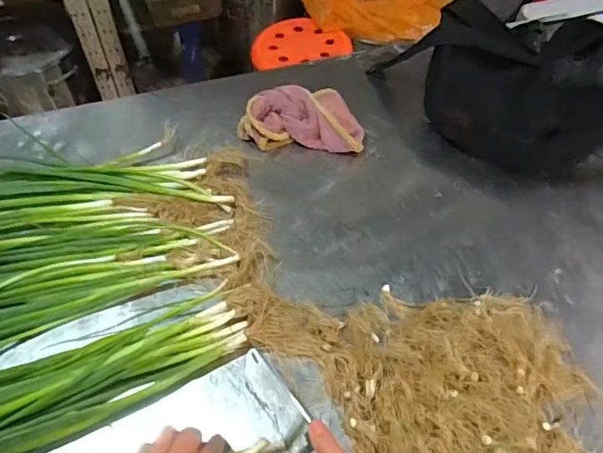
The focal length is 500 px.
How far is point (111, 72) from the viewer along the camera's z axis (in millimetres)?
1244

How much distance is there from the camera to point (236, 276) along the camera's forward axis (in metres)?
0.512

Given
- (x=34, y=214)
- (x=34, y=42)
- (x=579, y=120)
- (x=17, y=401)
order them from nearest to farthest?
(x=17, y=401) → (x=34, y=214) → (x=579, y=120) → (x=34, y=42)

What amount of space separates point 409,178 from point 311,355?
247 mm

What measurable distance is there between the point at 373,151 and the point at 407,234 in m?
0.123

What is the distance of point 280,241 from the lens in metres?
0.545

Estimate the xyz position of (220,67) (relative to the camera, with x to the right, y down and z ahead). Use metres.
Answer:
(-0.238, -0.467, 1.486)

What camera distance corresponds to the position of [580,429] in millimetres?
436

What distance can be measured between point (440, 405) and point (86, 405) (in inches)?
11.73

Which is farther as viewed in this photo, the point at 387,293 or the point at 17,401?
the point at 387,293

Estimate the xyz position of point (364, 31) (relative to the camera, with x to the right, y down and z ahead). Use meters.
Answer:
(0.156, -0.481, 1.245)

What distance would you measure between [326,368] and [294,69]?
1.323 feet

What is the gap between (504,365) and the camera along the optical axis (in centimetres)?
44.2

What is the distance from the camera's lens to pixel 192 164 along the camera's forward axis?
585mm

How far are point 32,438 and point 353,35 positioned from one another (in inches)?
43.83

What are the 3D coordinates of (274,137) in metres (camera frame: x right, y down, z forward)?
(-0.032, -0.106, 0.605)

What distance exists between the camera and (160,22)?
1.149 metres

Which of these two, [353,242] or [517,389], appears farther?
[353,242]

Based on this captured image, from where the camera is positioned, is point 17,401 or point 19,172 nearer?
point 17,401

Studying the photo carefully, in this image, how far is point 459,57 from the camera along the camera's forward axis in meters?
0.594

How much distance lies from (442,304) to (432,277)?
0.132 feet

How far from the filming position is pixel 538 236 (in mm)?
551

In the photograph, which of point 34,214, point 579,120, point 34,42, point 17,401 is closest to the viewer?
point 17,401
